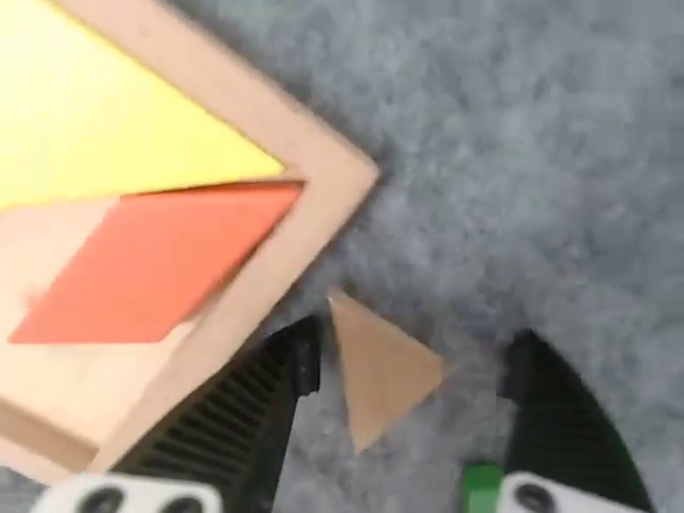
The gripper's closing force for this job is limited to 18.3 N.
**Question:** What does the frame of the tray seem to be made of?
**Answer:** Wood

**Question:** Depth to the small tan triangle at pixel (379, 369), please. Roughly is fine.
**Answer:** about 115 millimetres

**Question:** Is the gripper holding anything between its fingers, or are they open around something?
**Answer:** The fingers are open on either side of a small tan triangle and don't appear to be gripping it.

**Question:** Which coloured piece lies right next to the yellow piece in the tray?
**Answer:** The orange-red parallelogram

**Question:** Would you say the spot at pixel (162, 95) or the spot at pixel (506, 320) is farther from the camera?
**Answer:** the spot at pixel (506, 320)

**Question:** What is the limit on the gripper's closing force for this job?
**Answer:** The closing force is limited to 18.3 N.

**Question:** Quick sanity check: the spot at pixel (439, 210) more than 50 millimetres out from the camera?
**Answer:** yep

